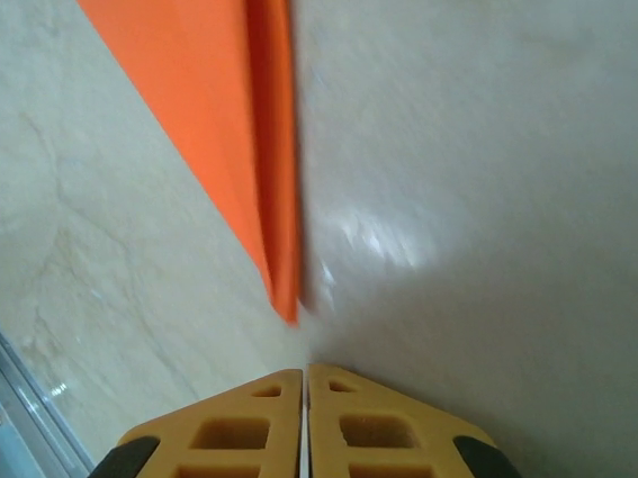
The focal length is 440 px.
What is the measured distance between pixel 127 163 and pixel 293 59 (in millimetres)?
67

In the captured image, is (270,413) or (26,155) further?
(26,155)

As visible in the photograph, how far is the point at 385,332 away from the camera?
80 millimetres

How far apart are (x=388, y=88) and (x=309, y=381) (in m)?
0.053

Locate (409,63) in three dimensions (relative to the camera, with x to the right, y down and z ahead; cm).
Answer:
(1.3, -2.6, 6.5)

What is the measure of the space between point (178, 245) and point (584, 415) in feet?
0.307

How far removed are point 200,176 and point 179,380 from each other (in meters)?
0.068

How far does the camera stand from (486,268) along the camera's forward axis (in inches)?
2.60

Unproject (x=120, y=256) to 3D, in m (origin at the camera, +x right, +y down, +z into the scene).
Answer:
(-0.063, 0.006, 0.138)

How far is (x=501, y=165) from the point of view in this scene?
0.061m

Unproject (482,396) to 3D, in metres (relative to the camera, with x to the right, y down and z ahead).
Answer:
(0.026, 0.025, 0.072)

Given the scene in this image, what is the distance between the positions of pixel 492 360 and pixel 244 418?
0.131 ft

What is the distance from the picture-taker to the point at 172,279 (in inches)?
4.79

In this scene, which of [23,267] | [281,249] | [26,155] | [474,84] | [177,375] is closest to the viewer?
[474,84]

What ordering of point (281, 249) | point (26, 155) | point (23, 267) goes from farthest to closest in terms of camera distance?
point (23, 267) > point (26, 155) > point (281, 249)

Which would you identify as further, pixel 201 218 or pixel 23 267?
pixel 23 267

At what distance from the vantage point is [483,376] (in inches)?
2.78

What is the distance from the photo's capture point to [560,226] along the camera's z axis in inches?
2.30

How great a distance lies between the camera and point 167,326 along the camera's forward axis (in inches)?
5.11

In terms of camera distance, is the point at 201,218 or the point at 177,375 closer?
the point at 201,218

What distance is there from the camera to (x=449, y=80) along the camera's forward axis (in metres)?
0.062

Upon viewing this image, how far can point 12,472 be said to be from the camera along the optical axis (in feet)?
1.111

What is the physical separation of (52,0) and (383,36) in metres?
0.115
